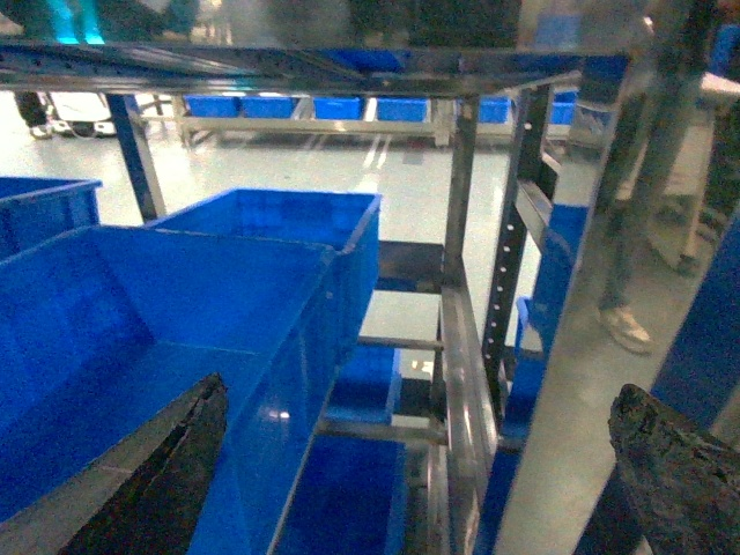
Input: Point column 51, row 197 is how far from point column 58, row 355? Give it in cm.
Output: 52.1 centimetres.
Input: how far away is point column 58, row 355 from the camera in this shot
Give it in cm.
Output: 54.0 centimetres.
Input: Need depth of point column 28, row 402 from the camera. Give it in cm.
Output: 50.5 centimetres.
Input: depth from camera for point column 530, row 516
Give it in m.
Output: 0.197 metres.
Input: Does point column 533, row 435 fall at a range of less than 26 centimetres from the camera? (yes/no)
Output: Yes.
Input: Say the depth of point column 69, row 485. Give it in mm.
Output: 68 millimetres.
